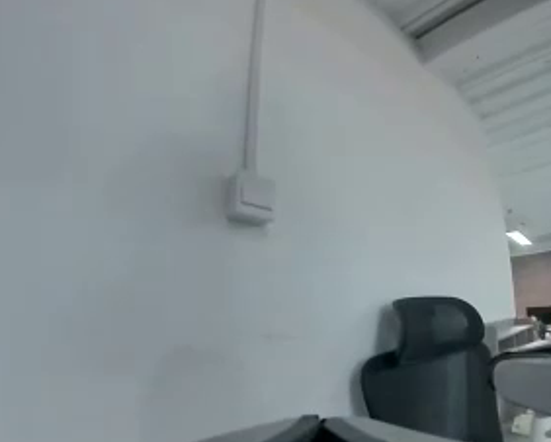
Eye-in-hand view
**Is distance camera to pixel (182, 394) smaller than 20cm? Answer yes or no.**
No.

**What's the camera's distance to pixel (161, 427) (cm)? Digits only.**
38.6

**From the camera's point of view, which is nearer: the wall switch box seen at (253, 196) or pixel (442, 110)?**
wall switch box seen at (253, 196)

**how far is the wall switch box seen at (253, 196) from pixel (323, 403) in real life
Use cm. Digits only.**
46.5

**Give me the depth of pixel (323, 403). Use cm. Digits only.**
55.5

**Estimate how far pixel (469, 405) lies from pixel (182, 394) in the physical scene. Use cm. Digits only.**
77.1

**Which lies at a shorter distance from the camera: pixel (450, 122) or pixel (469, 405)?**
pixel (469, 405)

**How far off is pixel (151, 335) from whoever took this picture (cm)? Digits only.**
43.0

